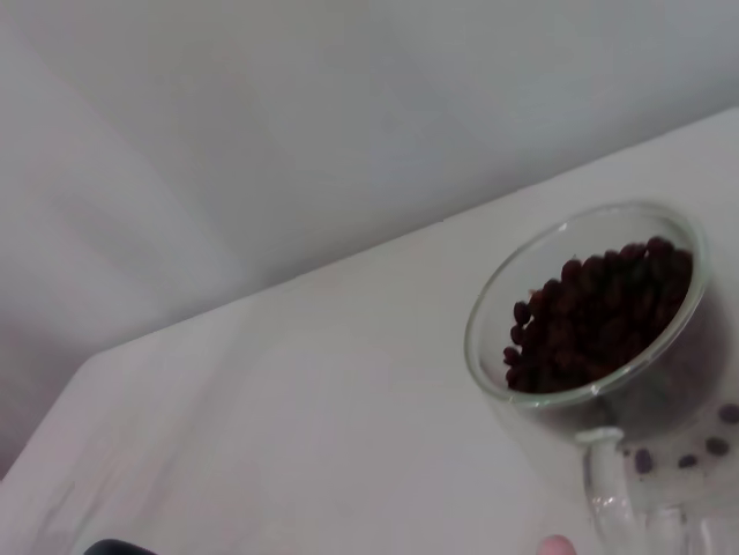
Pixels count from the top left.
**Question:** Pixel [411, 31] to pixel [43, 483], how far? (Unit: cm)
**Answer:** ~55 centimetres

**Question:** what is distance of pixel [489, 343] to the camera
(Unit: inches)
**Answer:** ~10 inches

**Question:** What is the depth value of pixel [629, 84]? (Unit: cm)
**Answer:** ~39 centimetres

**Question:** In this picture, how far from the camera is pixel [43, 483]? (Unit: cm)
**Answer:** ~67 centimetres

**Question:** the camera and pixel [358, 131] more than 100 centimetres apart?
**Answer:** no

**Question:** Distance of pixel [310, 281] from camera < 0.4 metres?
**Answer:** no

